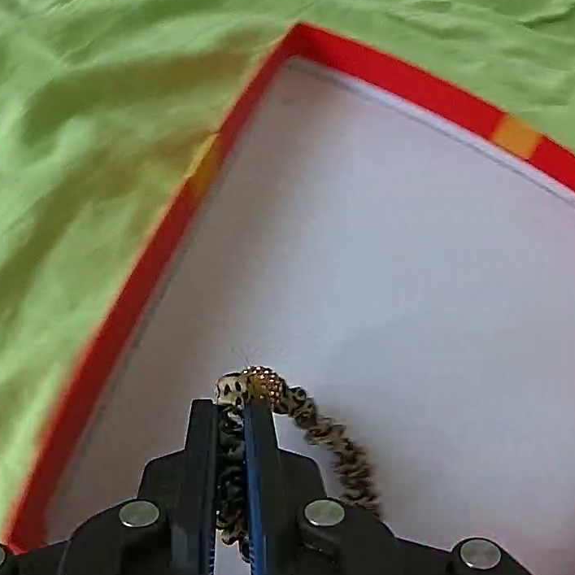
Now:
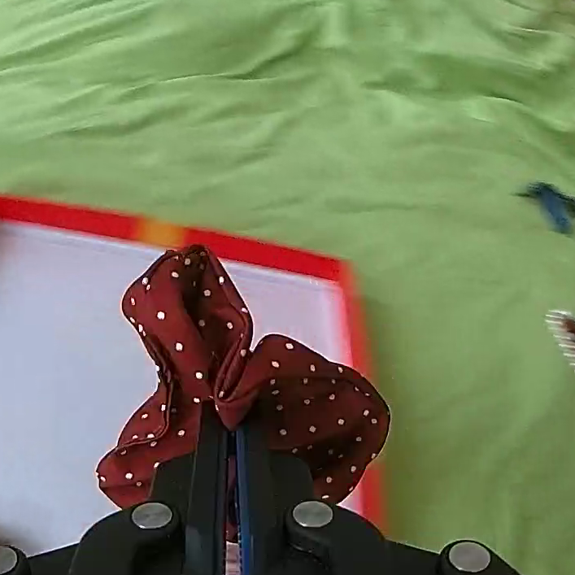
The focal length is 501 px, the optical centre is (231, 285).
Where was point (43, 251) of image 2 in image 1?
[386, 119]
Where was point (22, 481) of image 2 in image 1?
[396, 376]
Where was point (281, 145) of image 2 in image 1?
[571, 98]
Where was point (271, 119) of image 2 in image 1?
[556, 72]
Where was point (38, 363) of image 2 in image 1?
[405, 234]
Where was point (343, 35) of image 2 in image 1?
out of view
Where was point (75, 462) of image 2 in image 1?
[457, 363]
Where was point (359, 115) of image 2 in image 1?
out of view
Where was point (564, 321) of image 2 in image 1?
out of view
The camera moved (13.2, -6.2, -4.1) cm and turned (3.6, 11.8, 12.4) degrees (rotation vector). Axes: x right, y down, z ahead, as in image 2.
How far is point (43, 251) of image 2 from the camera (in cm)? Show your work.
Same point in image 1: (386, 119)
Lens distortion: too large to triangulate
Depth ≈ 30.3 cm
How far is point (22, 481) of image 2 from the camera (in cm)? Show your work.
Same point in image 1: (396, 376)
Lens distortion: too large to triangulate
Depth ≈ 21.6 cm
